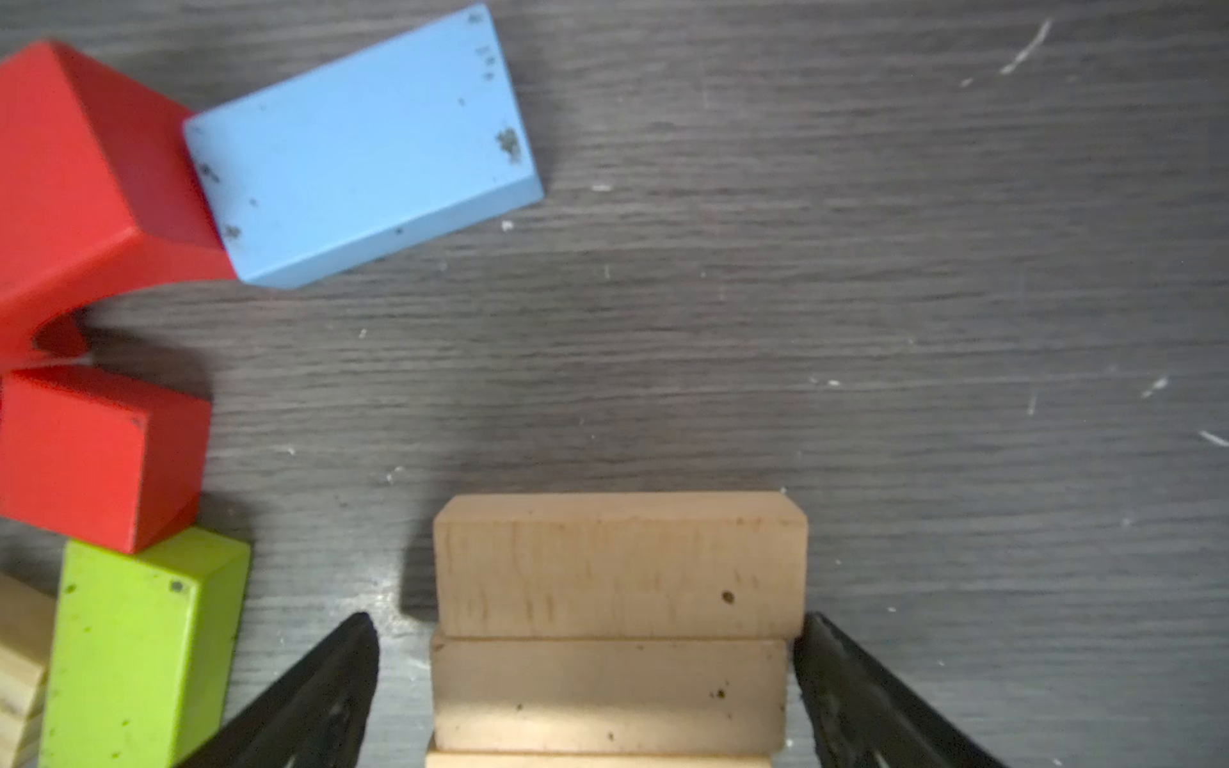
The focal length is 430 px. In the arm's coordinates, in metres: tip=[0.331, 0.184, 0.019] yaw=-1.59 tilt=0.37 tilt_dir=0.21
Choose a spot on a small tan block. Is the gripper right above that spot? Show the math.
Small tan block: pixel (548, 564)
Where the gripper would land: (589, 630)
Error right in the image ≈ -0.007 m
Error up in the image ≈ 0.018 m
Image right, in the arm's axes = (cos(yaw), sin(yaw)) = (cos(-1.59), sin(-1.59)) = (-0.019, -1.000)
Image up, in the arm's axes = (-sin(yaw), cos(yaw)) = (1.000, -0.019)
Move = error right × image right + error up × image up = -0.007 × (-0.019, -1.000) + 0.018 × (1.000, -0.019) = (0.018, 0.007) m
New position = tip + move = (0.331, 0.184) + (0.018, 0.007) = (0.349, 0.191) m
Length of the move = √(0.018² + 0.007²) = 0.019 m
Lined up (within 0.02 m)? 0.019 < 0.02, so yes
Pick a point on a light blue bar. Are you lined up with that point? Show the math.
Light blue bar: pixel (373, 153)
Where the gripper would land: (589, 630)
Error right in the image ≈ -0.038 m
Error up in the image ≈ 0.090 m
Image right, in the arm's axes = (cos(yaw), sin(yaw)) = (cos(-1.59), sin(-1.59)) = (-0.019, -1.000)
Image up, in the arm's axes = (-sin(yaw), cos(yaw)) = (1.000, -0.019)
Move = error right × image right + error up × image up = -0.038 × (-0.019, -1.000) + 0.090 × (1.000, -0.019) = (0.091, 0.036) m
New position = tip + move = (0.331, 0.184) + (0.091, 0.036) = (0.422, 0.220) m
Length of the move = √(0.091² + 0.036²) = 0.098 m
Lined up (within 0.02 m)? 0.098 ≥ 0.02, so no
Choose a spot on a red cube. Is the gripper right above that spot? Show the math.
Red cube: pixel (104, 438)
Where the gripper would land: (589, 630)
Error right in the image ≈ -0.099 m
Error up in the image ≈ 0.040 m
Image right, in the arm's axes = (cos(yaw), sin(yaw)) = (cos(-1.59), sin(-1.59)) = (-0.019, -1.000)
Image up, in the arm's axes = (-sin(yaw), cos(yaw)) = (1.000, -0.019)
Move = error right × image right + error up × image up = -0.099 × (-0.019, -1.000) + 0.040 × (1.000, -0.019) = (0.042, 0.098) m
New position = tip + move = (0.331, 0.184) + (0.042, 0.098) = (0.373, 0.282) m
Length of the move = √(0.042² + 0.098²) = 0.107 m
Lined up (within 0.02 m)? 0.107 ≥ 0.02, so no
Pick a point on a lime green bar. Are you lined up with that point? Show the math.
Lime green bar: pixel (147, 614)
Where the gripper would land: (589, 630)
Error right in the image ≈ -0.095 m
Error up in the image ≈ 0.003 m
Image right, in the arm's axes = (cos(yaw), sin(yaw)) = (cos(-1.59), sin(-1.59)) = (-0.019, -1.000)
Image up, in the arm's axes = (-sin(yaw), cos(yaw)) = (1.000, -0.019)
Move = error right × image right + error up × image up = -0.095 × (-0.019, -1.000) + 0.003 × (1.000, -0.019) = (0.005, 0.095) m
New position = tip + move = (0.331, 0.184) + (0.005, 0.095) = (0.336, 0.279) m
Length of the move = √(0.005² + 0.095²) = 0.095 m
Lined up (within 0.02 m)? 0.095 ≥ 0.02, so no
